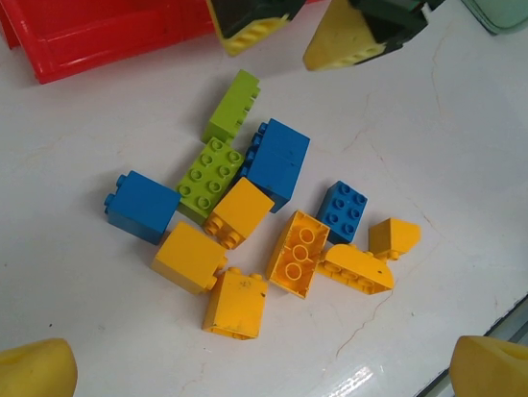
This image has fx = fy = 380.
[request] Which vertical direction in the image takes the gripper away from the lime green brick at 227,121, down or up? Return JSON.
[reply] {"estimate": "down"}
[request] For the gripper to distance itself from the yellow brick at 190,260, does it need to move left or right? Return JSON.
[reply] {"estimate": "right"}
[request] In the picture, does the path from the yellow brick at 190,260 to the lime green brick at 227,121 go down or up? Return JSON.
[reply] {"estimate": "up"}
